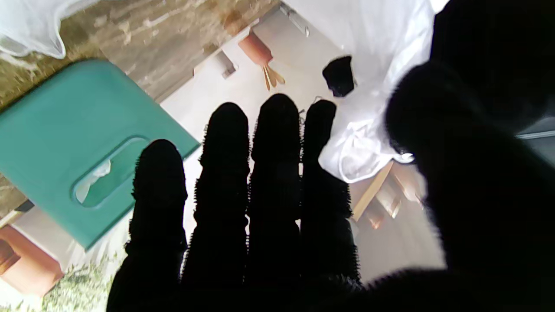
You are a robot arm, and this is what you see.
The distance from the container @ 65,130 to point 413,203 is 1011 mm.
The range from the camera to point 79,141 is 219 mm.
Depth-wise, of the container @ 65,130 and point 20,63, the nearer is point 20,63.
Taking point 89,55 as the reference, point 415,199 is farther away by 648 mm.
The distance separating point 83,264 and point 89,55 is roughly 491 mm.
Looking through the camera, point 413,203 is about 886 mm away.
